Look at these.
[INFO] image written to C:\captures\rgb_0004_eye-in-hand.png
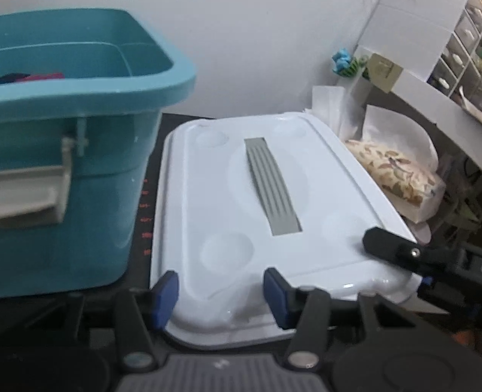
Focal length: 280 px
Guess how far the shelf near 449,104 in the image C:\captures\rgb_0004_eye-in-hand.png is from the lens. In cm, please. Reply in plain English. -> 24.8cm, roughly.
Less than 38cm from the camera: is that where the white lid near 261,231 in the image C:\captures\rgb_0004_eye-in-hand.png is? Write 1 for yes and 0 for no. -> 1
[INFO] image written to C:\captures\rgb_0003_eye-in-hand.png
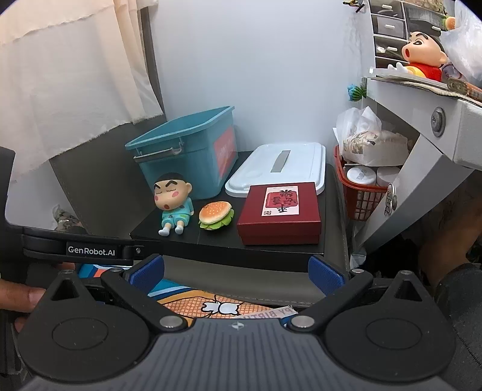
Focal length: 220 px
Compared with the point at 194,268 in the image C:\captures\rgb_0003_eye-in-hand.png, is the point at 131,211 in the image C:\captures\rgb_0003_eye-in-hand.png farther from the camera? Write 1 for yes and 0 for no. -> 1
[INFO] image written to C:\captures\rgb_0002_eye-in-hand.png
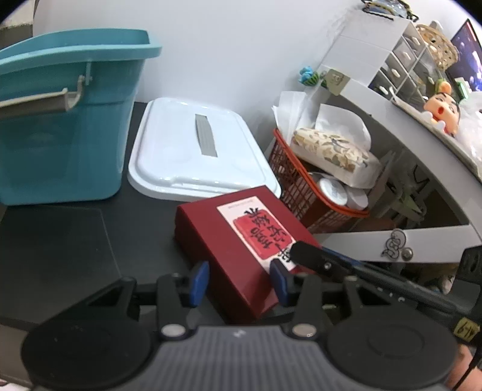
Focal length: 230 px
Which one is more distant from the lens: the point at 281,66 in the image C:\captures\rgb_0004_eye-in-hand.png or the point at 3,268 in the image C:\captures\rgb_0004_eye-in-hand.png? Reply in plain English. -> I think the point at 281,66 in the image C:\captures\rgb_0004_eye-in-hand.png.
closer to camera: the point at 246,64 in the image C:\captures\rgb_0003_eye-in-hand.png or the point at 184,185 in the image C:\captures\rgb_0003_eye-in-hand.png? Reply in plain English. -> The nearer one is the point at 184,185 in the image C:\captures\rgb_0003_eye-in-hand.png.
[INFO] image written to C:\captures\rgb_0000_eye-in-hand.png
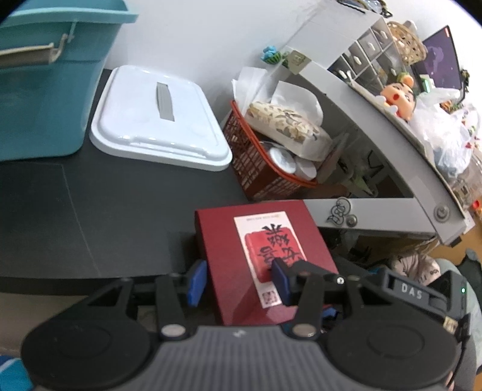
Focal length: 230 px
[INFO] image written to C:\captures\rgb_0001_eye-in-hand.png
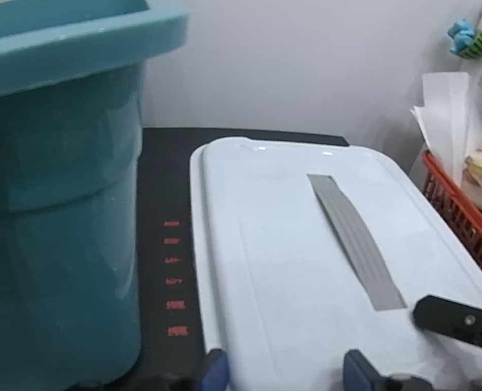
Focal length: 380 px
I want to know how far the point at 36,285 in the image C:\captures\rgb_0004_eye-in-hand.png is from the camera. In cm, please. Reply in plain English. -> Looks like 13.9cm.
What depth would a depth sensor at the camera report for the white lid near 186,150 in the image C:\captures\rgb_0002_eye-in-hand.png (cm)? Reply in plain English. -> I'd estimate 27.7cm.
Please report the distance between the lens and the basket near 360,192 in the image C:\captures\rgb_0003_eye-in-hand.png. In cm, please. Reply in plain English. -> 32.6cm.
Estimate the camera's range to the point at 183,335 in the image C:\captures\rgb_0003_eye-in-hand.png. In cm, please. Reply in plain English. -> That's 5.0cm.
